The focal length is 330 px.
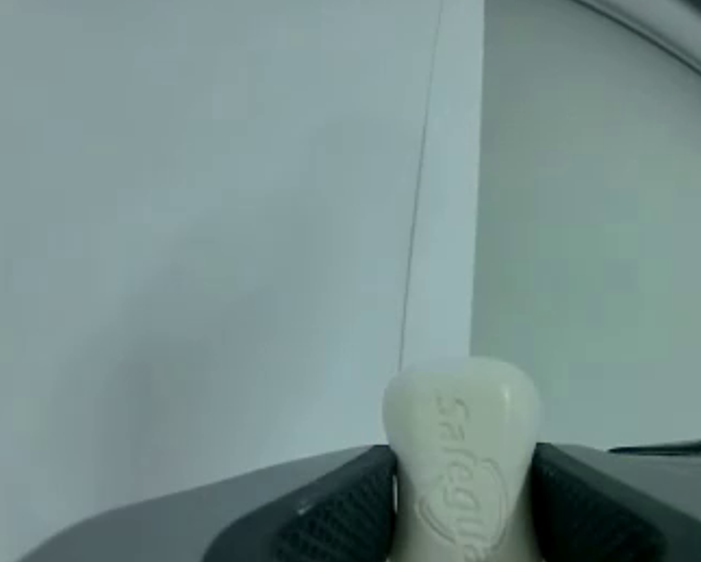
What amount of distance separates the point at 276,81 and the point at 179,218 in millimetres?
284

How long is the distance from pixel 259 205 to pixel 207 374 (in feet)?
0.824

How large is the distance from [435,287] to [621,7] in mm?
1535

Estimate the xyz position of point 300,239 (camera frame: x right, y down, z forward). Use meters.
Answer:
(-0.073, -0.060, 0.495)

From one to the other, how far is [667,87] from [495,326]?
129.7 centimetres

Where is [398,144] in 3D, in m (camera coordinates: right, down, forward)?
(0.070, -0.228, 0.524)

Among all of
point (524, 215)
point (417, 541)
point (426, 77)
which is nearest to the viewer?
point (417, 541)

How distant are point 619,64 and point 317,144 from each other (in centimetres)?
117.0

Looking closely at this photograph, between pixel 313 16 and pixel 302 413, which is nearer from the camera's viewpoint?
pixel 302 413

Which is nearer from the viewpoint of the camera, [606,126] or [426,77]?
[426,77]

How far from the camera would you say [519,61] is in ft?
2.496

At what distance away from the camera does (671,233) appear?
26.08 inches

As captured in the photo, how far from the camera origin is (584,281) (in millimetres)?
631

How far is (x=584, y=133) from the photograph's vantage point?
28.20 inches

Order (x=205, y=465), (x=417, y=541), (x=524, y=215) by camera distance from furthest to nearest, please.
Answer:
1. (x=524, y=215)
2. (x=205, y=465)
3. (x=417, y=541)

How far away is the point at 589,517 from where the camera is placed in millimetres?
49

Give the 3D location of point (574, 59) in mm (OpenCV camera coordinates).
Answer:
(663, -750, 778)

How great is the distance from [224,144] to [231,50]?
219 millimetres

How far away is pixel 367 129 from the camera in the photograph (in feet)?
1.745

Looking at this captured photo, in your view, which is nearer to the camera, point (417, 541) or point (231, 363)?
point (417, 541)

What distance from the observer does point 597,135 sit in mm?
717

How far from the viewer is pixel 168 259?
1.630ft

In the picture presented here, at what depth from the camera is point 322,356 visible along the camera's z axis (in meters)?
0.458
